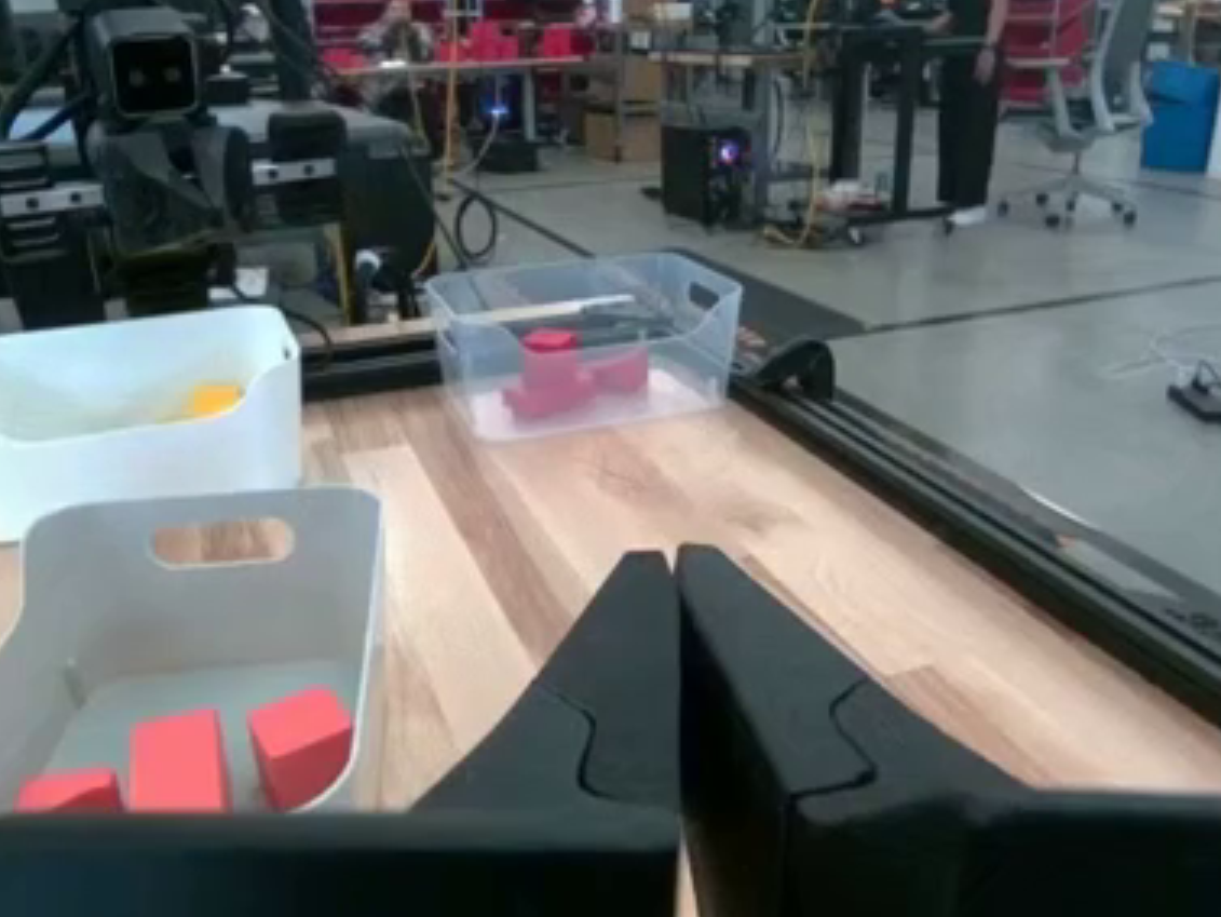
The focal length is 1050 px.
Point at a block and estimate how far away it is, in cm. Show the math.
Pixel: (173, 746)
Edge pixels: (131, 761), (225, 761)
Apparent size = 225 - 131 = 94 px
Physical size ≈ 3.1 cm
Depth = focal length · physical size / apparent size = 1050 · 3.1 / 94 = 34.6 cm
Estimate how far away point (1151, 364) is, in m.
3.222
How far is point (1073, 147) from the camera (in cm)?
489.2
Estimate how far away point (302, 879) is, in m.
0.035
